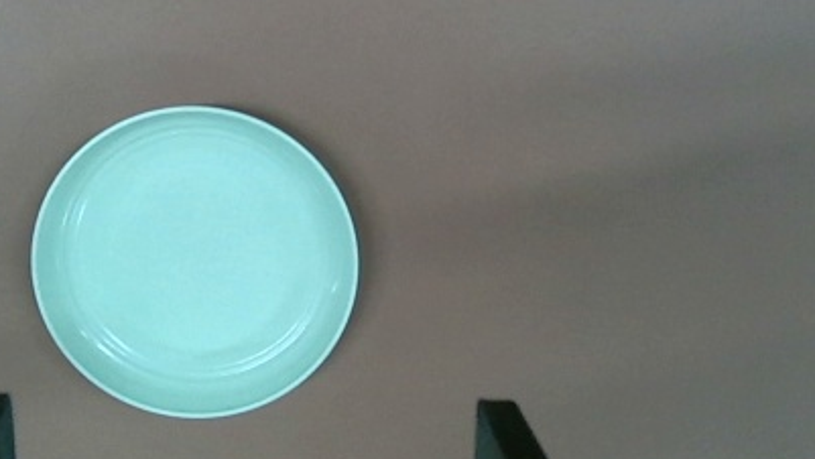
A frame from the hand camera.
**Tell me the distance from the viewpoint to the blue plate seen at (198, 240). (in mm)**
494 mm

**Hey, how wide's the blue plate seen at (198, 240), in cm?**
19.6 cm

